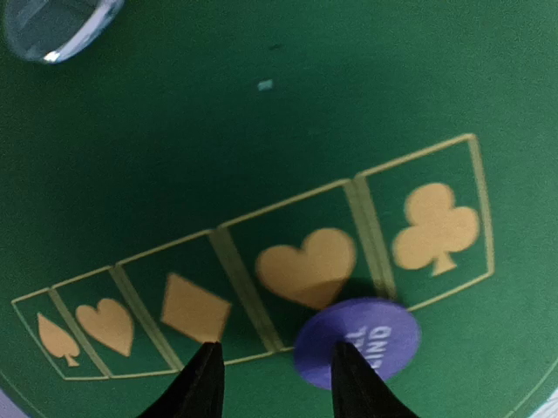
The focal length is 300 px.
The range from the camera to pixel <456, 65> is 7.5 cm.
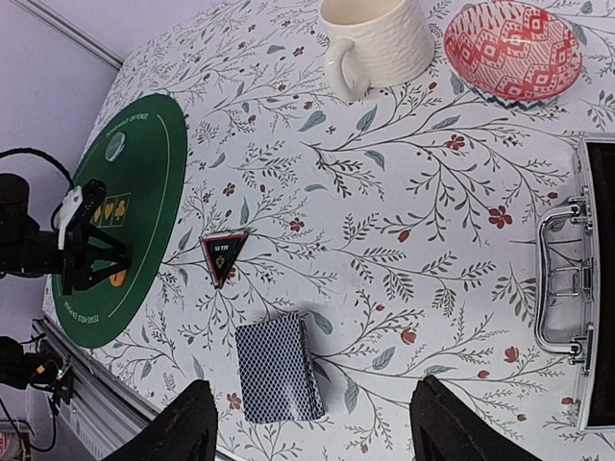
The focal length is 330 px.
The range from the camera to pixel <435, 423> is 7.5 cm.
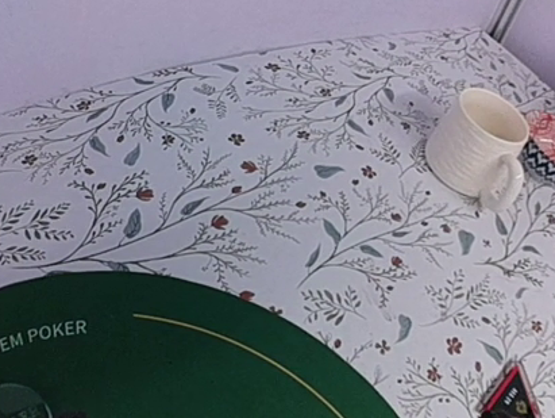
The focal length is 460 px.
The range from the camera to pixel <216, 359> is 32.5 cm.
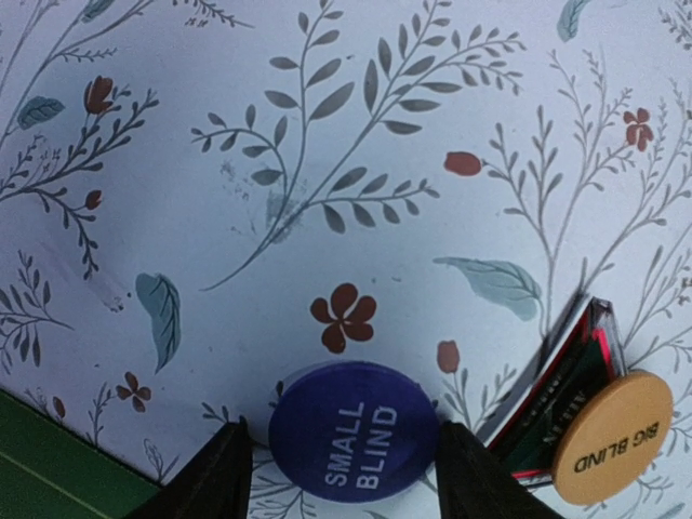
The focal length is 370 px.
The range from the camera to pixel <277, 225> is 8.7 cm.
